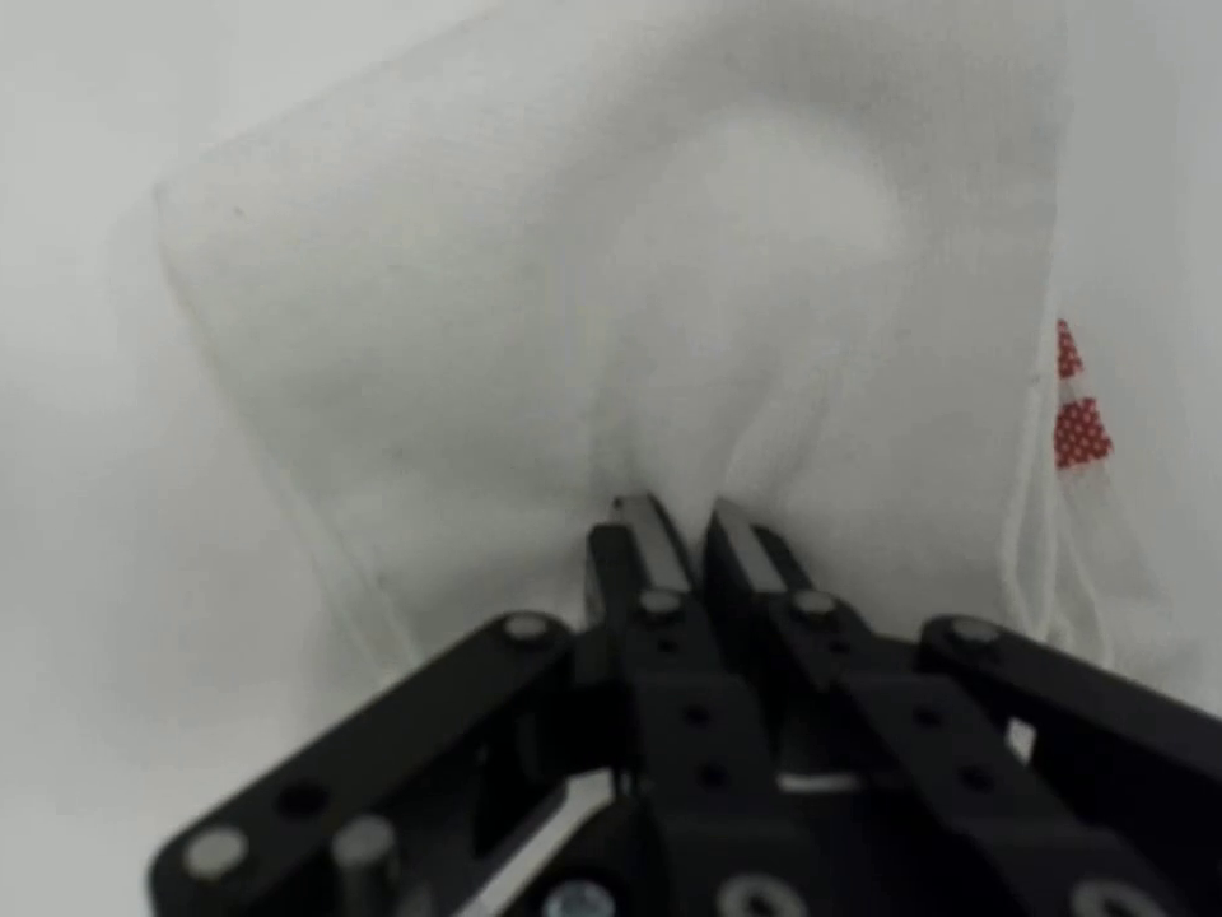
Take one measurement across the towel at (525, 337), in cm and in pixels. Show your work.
True size ~ 14.5 cm
Edges: (204, 344), (1057, 327)
Apparent size = sqrt((1057 - 204)**2 + (344 - 327)**2) = 853 px
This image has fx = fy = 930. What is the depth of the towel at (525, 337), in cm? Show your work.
Distance from the camera = focal length * true size / apparent size = 930 * 14.5 / 853 = 15.8 cm
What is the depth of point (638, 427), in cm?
16.3
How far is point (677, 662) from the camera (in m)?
0.12
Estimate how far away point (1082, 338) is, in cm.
17.3
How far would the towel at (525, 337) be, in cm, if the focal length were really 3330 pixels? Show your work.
Distance from the camera = focal length * true size / apparent size = 3330 * 14.5 / 853 = 56.6 cm
